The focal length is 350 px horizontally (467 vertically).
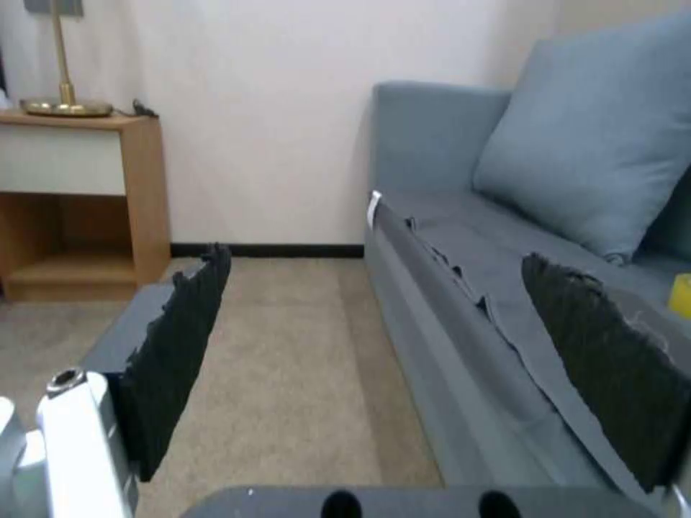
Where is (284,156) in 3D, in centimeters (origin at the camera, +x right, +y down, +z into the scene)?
(-26.3, -32.3, 146.1)

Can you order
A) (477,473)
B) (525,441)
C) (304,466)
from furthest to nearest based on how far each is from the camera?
1. (304,466)
2. (477,473)
3. (525,441)

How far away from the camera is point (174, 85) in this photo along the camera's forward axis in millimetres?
1343

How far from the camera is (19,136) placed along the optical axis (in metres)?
1.00

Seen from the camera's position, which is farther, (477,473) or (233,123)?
(233,123)

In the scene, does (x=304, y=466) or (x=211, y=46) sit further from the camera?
(x=211, y=46)

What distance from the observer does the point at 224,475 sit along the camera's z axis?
693mm

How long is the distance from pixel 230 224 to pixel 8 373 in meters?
0.78

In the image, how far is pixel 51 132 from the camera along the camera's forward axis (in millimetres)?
1007

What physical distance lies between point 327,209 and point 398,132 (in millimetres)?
395

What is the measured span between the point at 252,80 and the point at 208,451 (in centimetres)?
105.4

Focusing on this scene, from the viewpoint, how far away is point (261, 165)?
1.46 meters

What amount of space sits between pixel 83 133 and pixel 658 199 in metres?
1.50

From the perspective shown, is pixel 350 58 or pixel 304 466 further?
pixel 350 58

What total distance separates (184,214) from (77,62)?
0.54 meters

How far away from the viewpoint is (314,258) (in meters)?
1.58

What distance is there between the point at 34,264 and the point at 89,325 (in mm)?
345

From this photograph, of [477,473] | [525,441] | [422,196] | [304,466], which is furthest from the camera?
[422,196]

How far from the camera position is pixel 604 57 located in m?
0.94

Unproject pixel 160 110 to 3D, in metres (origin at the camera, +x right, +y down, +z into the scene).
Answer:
(-0.728, -0.435, 1.353)

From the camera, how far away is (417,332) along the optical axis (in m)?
0.77

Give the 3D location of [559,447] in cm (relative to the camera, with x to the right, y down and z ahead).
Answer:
(22.2, 14.9, 36.8)

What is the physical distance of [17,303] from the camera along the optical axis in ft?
3.64
